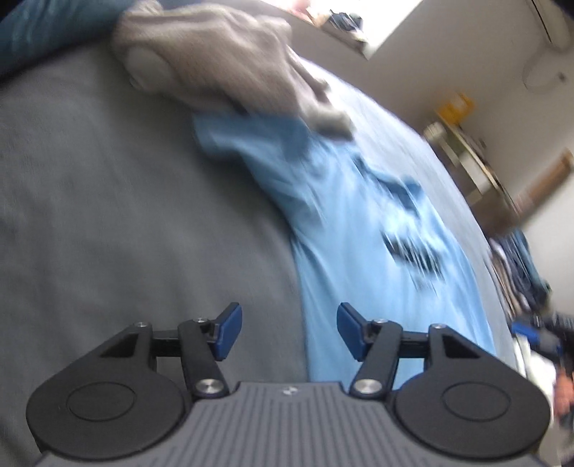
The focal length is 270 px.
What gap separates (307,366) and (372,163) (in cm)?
45.2

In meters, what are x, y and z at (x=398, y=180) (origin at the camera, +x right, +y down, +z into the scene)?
(0.222, -0.131, 0.505)

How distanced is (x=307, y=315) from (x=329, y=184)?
21.0cm

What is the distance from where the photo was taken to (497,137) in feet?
5.178

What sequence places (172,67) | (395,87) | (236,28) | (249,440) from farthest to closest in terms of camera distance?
(395,87), (236,28), (172,67), (249,440)

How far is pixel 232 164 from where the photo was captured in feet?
0.971

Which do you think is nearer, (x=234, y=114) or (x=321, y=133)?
(x=234, y=114)

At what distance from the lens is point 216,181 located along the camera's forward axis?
0.883ft

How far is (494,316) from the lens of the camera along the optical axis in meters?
0.512

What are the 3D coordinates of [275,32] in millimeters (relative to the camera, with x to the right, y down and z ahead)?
(-24, -378, 365)

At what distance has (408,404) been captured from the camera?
0.050 meters

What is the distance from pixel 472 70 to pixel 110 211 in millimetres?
2354

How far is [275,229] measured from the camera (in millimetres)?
277

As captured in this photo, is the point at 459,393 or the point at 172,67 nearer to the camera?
the point at 459,393

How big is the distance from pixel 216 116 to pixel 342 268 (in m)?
0.250

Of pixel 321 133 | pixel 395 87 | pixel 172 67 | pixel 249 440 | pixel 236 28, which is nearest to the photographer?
pixel 249 440

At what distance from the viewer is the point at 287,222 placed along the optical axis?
291mm

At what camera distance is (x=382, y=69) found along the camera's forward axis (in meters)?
1.453

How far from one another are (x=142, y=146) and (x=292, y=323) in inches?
9.20

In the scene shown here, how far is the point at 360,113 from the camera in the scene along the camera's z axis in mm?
745

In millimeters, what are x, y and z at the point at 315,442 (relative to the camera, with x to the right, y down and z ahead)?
(5, 39, 43)

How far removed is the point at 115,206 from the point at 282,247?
0.164m

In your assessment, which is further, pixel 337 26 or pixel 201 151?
pixel 337 26
